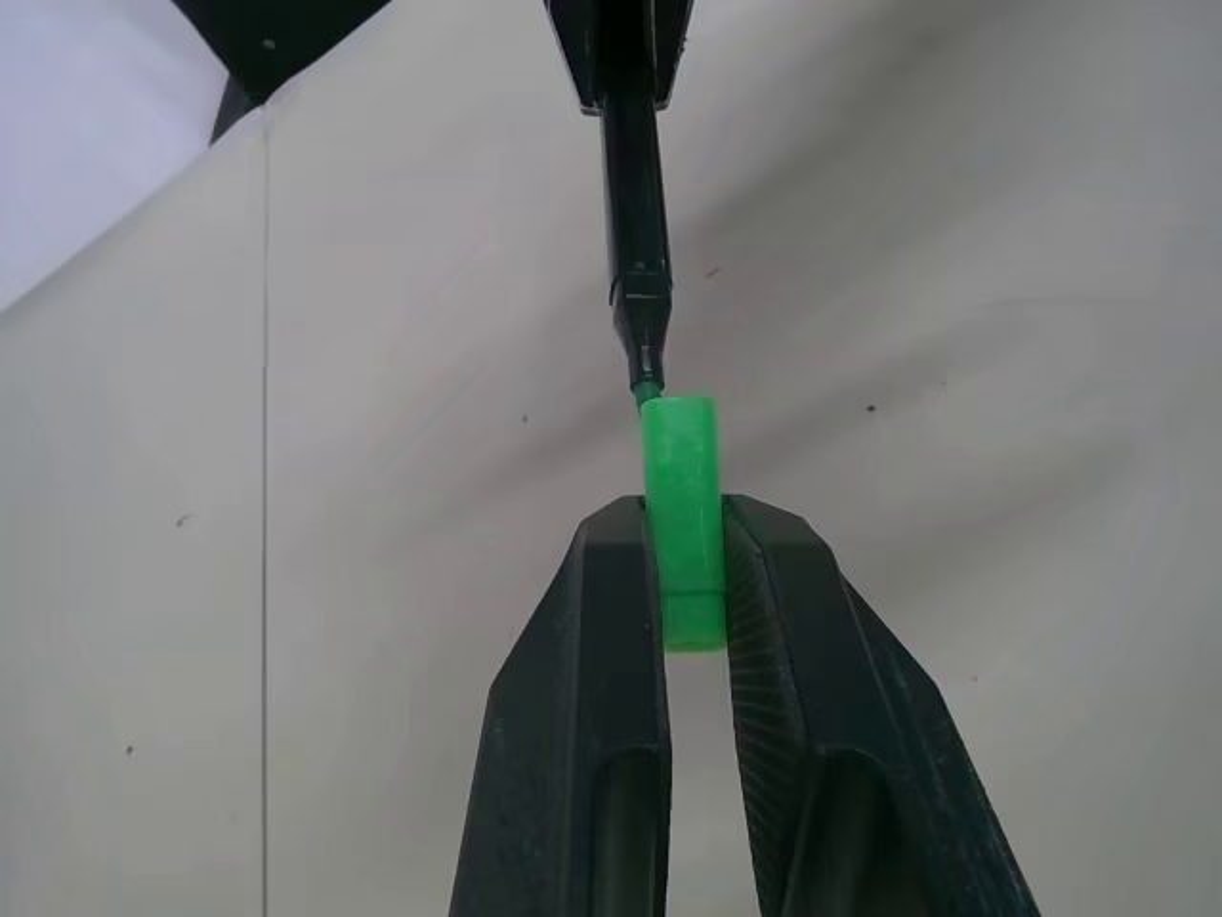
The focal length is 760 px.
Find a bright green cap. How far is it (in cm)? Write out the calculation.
Pixel: (676, 425)
Edges: (677, 398), (693, 650)
Size in the image = √((693 - 677)² + (650 - 398)²) = 253 px
Physical size ≈ 3.2 cm
Distance = focal length · physical size / size in the image = 760 · 3.2 / 253 = 9.6 cm
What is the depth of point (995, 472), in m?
0.171
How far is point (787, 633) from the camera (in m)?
0.068
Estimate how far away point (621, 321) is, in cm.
12.4
